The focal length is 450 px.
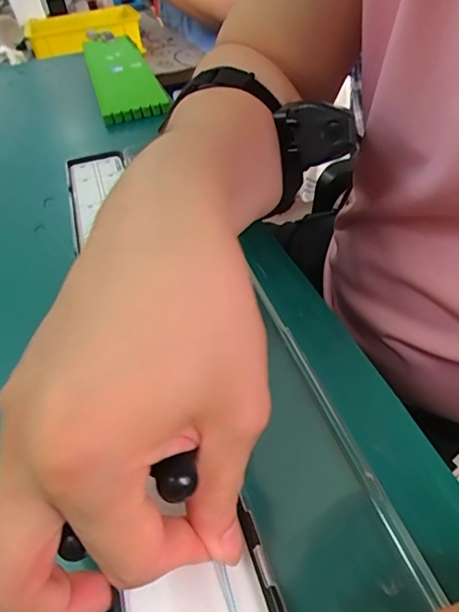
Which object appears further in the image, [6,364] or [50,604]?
[6,364]

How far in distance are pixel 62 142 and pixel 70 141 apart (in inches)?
0.94

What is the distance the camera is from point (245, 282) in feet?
0.499

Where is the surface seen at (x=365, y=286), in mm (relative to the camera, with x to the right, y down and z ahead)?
(109, -16, 361)

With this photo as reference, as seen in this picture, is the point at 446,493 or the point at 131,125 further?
the point at 131,125

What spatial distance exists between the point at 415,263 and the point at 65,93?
0.830 meters

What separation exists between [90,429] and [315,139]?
20.0 centimetres

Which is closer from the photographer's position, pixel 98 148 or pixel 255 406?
pixel 255 406

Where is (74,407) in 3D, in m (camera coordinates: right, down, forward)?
(-0.042, 0.027, 0.122)

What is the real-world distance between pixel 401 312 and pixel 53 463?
0.280 meters

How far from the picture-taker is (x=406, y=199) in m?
0.296

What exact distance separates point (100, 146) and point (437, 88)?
35.97 inches

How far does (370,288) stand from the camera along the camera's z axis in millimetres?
355

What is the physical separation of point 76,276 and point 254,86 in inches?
7.07

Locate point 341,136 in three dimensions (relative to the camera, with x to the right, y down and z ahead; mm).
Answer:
(60, -91, 243)

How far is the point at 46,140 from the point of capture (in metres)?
0.847

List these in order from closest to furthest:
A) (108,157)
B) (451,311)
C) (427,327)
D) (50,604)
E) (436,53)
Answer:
(50,604)
(436,53)
(451,311)
(427,327)
(108,157)

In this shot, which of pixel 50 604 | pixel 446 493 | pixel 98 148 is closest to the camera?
pixel 50 604

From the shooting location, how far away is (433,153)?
0.256 metres

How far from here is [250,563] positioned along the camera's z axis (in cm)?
17.4

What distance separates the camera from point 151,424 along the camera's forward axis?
0.124 meters

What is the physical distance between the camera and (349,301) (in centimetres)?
37.9

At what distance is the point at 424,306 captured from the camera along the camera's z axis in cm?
31.8
